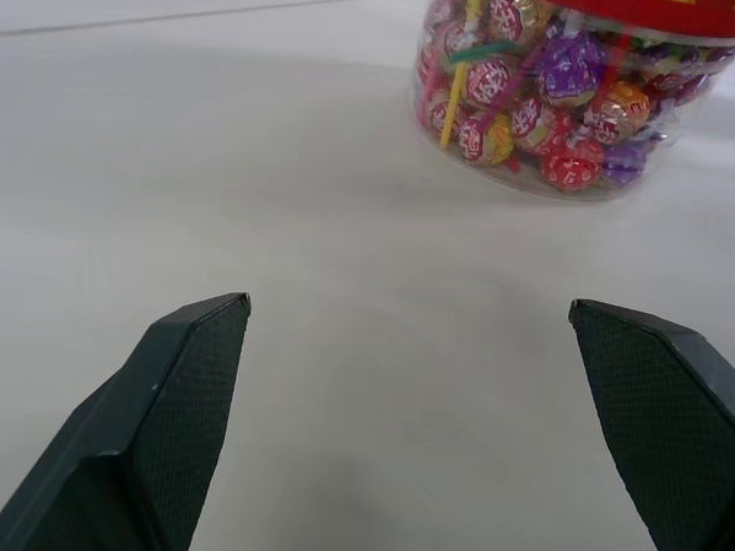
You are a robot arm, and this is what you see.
The segment joining the surface at (236, 298) and the surface at (153, 517) has a length of 44 mm.
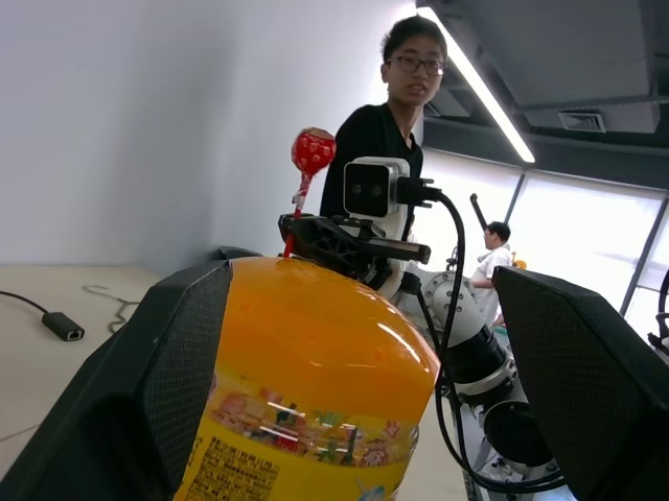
The segment joining the surface at (384, 452) and the surface at (212, 320) has a length of 105 mm.
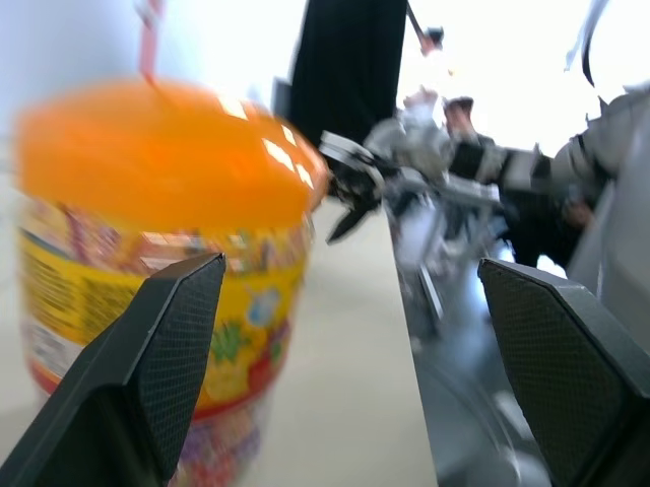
The segment joining the surface at (424, 172) and the surface at (555, 307) has a length of 457 mm.
